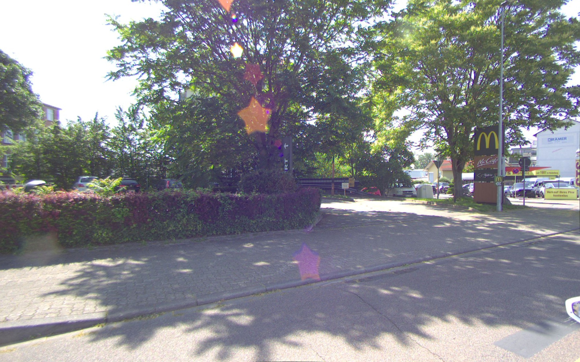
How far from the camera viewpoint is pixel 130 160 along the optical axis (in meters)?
26.7

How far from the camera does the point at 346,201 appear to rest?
65.0 ft

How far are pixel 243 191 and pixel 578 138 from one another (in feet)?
277

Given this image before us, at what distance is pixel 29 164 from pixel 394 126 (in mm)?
31948

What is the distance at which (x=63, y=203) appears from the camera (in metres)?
5.78

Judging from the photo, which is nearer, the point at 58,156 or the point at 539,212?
the point at 539,212

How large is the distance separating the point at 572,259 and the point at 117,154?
3048 centimetres

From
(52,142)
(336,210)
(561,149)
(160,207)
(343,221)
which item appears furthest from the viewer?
(561,149)

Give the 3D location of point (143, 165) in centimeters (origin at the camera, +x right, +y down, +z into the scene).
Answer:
(-1360, -160, 2731)

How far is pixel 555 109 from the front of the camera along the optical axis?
1754cm

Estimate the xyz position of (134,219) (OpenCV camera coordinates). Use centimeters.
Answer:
(-343, 76, 647)

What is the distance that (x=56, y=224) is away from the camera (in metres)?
5.75

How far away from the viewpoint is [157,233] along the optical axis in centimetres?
678

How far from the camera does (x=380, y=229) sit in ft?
29.8

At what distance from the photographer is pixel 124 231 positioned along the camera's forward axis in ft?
21.0

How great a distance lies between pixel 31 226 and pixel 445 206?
16847 millimetres

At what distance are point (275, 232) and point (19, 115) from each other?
1854 centimetres

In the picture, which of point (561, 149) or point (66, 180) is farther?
point (561, 149)

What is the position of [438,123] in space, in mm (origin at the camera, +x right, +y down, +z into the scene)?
(8775, -3478, 17889)

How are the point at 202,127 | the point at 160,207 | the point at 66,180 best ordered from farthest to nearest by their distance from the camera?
the point at 66,180, the point at 202,127, the point at 160,207

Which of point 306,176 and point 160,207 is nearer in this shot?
point 160,207

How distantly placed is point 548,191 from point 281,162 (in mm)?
31857

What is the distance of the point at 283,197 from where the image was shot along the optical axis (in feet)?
27.7
